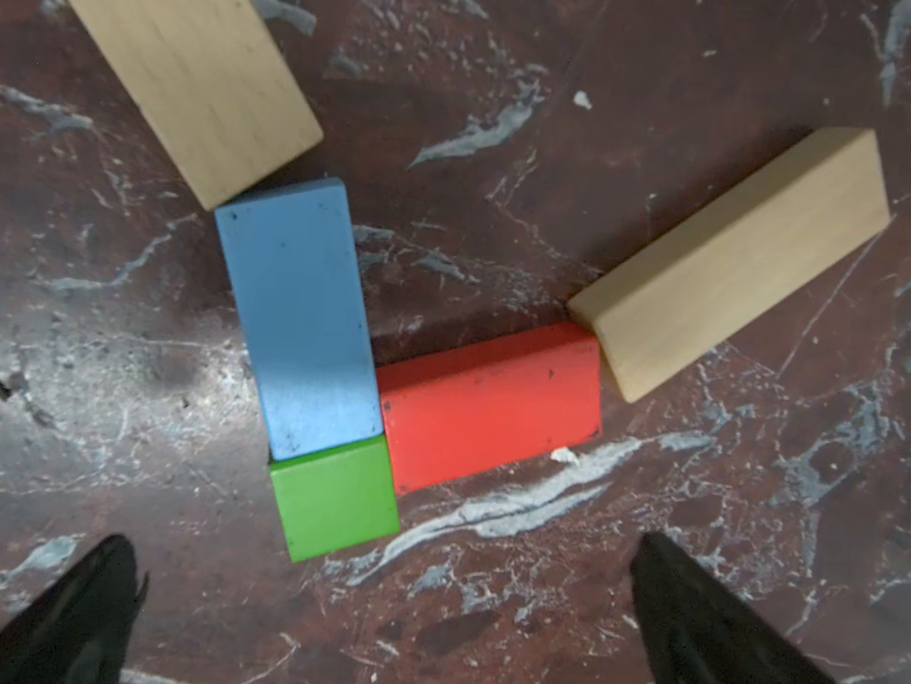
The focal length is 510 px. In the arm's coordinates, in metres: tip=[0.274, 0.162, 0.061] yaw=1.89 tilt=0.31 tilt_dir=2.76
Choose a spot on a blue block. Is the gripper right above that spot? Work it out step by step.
Blue block: at (286, 232)
Going straight down, the gripper lands at: (358, 449)
Error right in the image ≈ -0.016 m
Error up in the image ≈ 0.053 m
Image right, in the arm's axes = (cos(yaw), sin(yaw)) = (cos(1.89), sin(1.89)) = (-0.314, 0.949)
Image up, in the arm's axes = (-sin(yaw), cos(yaw)) = (-0.949, -0.314)
Move = error right × image right + error up × image up = -0.016 × (-0.314, 0.949) + 0.053 × (-0.949, -0.314) = (-0.045, -0.032) m
Target = tip + move = (0.274, 0.162) + (-0.045, -0.032) = (0.229, 0.130) m
Distance to move = √((-0.045)² + (-0.032)²) = 0.055 m
Lined up (within 0.02 m)? 0.055 ≥ 0.02, so no
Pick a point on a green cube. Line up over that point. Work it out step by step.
Green cube: at (331, 486)
Going straight down, the gripper lands at: (358, 449)
Error right in the image ≈ -0.007 m
Error up in the image ≈ -0.009 m
Image right, in the arm's axes = (cos(yaw), sin(yaw)) = (cos(1.89), sin(1.89)) = (-0.314, 0.949)
Image up, in the arm's axes = (-sin(yaw), cos(yaw)) = (-0.949, -0.314)
Move = error right × image right + error up × image up = -0.007 × (-0.314, 0.949) + (-0.009) × (-0.949, -0.314) = (0.011, -0.004) m
Target = tip + move = (0.274, 0.162) + (0.011, -0.004) = (0.285, 0.158) m
Distance to move = √(0.011² + (-0.004)²) = 0.012 m
Lined up to begin with (within 0.02 m)? 0.012 < 0.02, so yes
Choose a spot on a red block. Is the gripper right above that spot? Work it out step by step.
Red block: at (487, 404)
Going straight down, the gripper lands at: (358, 449)
Error right in the image ≈ 0.034 m
Error up in the image ≈ 0.008 m
Image right, in the arm's axes = (cos(yaw), sin(yaw)) = (cos(1.89), sin(1.89)) = (-0.314, 0.949)
Image up, in the arm's axes = (-sin(yaw), cos(yaw)) = (-0.949, -0.314)
Move = error right × image right + error up × image up = 0.034 × (-0.314, 0.949) + 0.008 × (-0.949, -0.314) = (-0.018, 0.030) m
Target = tip + move = (0.274, 0.162) + (-0.018, 0.030) = (0.256, 0.192) m
Distance to move = √((-0.018)² + 0.030²) = 0.035 m
Lined up (within 0.02 m)? 0.035 ≥ 0.02, so no
